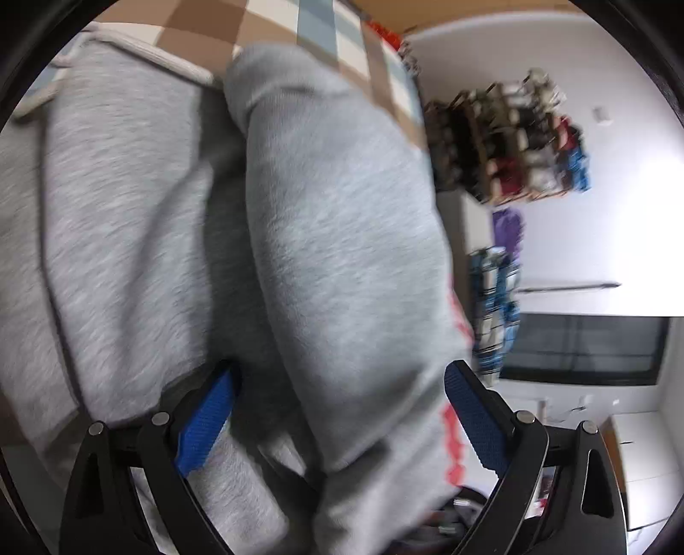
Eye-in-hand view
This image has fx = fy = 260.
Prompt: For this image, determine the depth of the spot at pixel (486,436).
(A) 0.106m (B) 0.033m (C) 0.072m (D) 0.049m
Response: (C)

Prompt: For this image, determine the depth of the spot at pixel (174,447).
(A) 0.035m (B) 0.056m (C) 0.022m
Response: (B)

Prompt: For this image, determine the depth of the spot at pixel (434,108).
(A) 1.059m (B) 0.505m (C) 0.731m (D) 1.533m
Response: (A)

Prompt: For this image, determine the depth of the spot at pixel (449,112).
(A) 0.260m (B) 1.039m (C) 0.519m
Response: (B)

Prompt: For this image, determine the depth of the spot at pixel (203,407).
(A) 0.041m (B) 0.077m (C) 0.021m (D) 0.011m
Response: (B)

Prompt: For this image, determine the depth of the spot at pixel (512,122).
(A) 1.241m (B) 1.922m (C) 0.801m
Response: (C)

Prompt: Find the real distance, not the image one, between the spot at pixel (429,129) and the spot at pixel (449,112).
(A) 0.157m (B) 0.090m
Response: (A)

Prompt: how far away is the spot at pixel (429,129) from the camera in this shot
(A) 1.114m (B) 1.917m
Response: (A)

